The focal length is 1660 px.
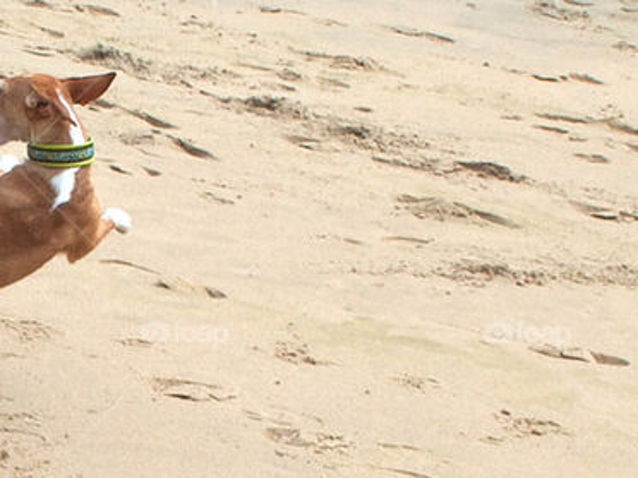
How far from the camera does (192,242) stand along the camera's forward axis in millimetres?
6522

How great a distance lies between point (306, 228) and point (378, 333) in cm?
107

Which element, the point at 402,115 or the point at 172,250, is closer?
the point at 172,250

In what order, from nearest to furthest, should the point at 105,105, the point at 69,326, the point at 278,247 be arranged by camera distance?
the point at 69,326 < the point at 278,247 < the point at 105,105

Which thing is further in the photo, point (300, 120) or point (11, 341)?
point (300, 120)

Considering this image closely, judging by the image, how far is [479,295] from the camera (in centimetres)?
650

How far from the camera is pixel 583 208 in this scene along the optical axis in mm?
7693

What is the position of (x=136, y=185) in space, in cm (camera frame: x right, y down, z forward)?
(-76, -22, 697)

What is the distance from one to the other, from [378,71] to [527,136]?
1.03m

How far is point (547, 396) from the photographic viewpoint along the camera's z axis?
561 cm

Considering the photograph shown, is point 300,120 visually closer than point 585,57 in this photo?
Yes

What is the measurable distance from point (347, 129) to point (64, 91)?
3.60 metres

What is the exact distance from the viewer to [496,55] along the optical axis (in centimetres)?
990

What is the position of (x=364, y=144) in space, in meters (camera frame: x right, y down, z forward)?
(0.21, -0.44, 7.97)

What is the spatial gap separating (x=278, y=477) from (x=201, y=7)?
18.3 feet

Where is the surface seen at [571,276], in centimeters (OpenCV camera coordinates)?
(101, 16, 685)

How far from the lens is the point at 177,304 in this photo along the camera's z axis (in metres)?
5.87

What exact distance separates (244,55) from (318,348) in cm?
361

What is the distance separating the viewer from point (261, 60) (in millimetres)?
8976

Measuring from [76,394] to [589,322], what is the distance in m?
2.27

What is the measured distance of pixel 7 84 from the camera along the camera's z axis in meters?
4.59

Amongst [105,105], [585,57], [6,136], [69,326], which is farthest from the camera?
[585,57]

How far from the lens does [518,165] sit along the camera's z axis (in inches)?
318
